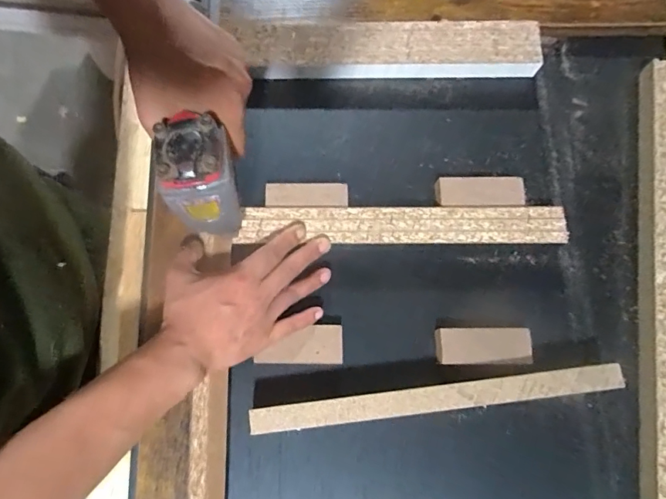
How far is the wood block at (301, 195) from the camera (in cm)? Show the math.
Edges: (264, 195), (348, 195)
Actual size ≈ 8.3 cm
Size in the image = 348 - 264 = 84 px
Focal length ≈ 450 px
Depth = focal length × actual size / size in the image = 450 × 8.3 / 84 = 44.5 cm
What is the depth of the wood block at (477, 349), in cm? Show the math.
Edges: (435, 346), (532, 346)
Actual size ≈ 8.8 cm
Size in the image = 532 - 435 = 97 px
Depth = focal length × actual size / size in the image = 450 × 8.8 / 97 = 40.8 cm
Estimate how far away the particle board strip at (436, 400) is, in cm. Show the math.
Edges: (249, 424), (623, 374)
Actual size ≈ 32.8 cm
Size in the image = √((623 - 249)² + (424 - 374)²) = 377 px
Depth = focal length × actual size / size in the image = 450 × 32.8 / 377 = 39.2 cm
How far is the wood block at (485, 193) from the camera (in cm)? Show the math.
Edges: (434, 192), (525, 192)
Actual size ≈ 8.8 cm
Size in the image = 525 - 434 = 91 px
Depth = focal length × actual size / size in the image = 450 × 8.8 / 91 = 43.5 cm
